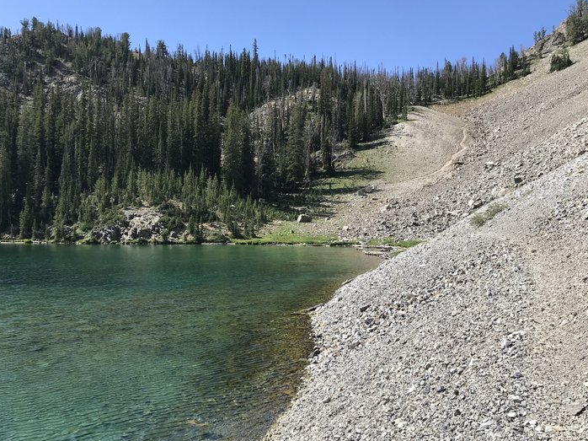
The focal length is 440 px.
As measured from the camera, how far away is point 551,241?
20877 millimetres

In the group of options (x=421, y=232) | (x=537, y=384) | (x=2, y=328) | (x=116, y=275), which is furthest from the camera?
(x=421, y=232)

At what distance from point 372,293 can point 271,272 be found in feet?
67.4

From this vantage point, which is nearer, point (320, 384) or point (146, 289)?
point (320, 384)

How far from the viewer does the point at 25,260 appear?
190 feet

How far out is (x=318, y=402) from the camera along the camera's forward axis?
14024 mm

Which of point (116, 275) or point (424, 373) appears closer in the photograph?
point (424, 373)

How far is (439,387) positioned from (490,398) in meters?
1.64

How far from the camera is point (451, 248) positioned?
26.9m

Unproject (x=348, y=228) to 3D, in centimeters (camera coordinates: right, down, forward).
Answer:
(921, 130, 7489)

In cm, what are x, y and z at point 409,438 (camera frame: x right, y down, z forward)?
(266, 499, 1017)

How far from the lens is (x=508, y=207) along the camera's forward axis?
101 feet

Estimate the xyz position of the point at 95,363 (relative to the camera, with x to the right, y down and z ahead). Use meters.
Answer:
(-8.45, 6.11, 19.14)

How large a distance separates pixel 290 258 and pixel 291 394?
39.5 meters

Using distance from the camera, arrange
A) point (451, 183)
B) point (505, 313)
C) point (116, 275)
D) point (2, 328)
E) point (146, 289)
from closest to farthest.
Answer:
1. point (505, 313)
2. point (2, 328)
3. point (146, 289)
4. point (116, 275)
5. point (451, 183)

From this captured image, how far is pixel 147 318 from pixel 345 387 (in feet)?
54.2

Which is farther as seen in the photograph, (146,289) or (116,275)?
(116,275)

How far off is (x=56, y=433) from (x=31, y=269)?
139ft

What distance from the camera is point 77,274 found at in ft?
150

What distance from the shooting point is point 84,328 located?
24884 mm

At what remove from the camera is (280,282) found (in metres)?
38.3

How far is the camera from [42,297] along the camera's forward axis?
112ft

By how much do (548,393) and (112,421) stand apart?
1238cm
